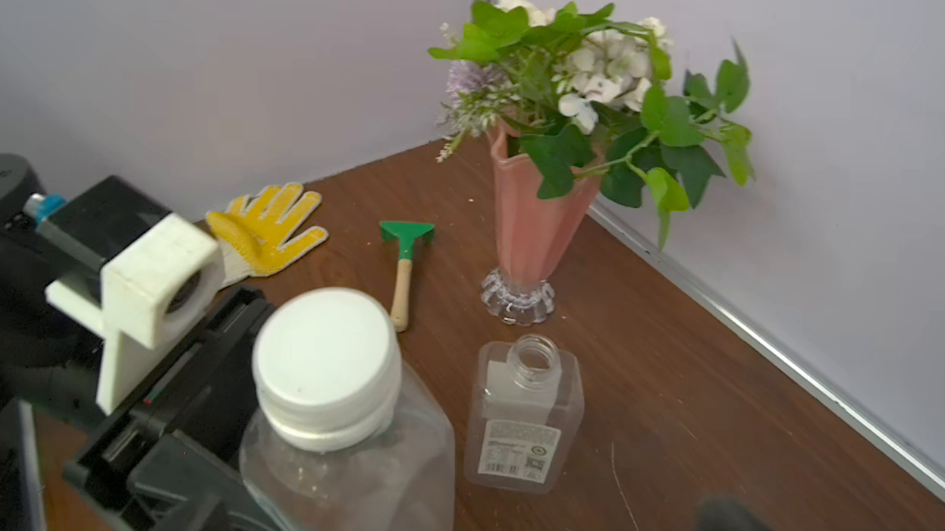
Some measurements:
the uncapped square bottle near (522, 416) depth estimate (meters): 0.40
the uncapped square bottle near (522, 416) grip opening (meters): 0.09
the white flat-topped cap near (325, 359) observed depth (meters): 0.14
